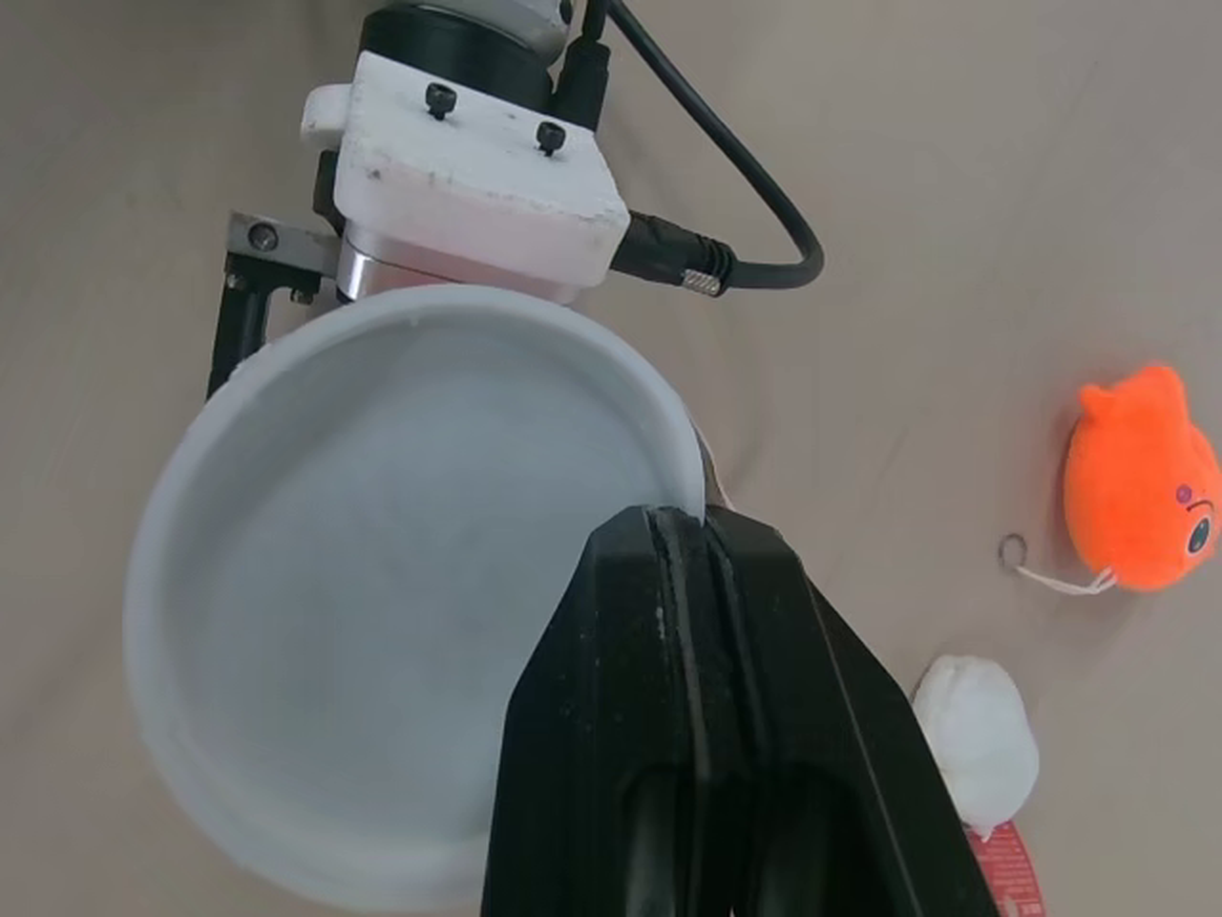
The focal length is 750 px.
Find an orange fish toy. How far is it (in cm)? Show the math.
Location: (1144, 480)
Endpoints: (1082, 594), (1186, 394)
Span in the image = sqrt((1186 - 1082)^2 + (594 - 394)^2) = 225 px
Actual span ≈ 10.7 cm
Distance from the camera = focal length * actual span / span in the image = 750 * 10.7 / 225 = 35.7 cm
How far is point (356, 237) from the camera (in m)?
0.12
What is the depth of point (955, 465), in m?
0.33
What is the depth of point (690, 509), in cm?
9.3
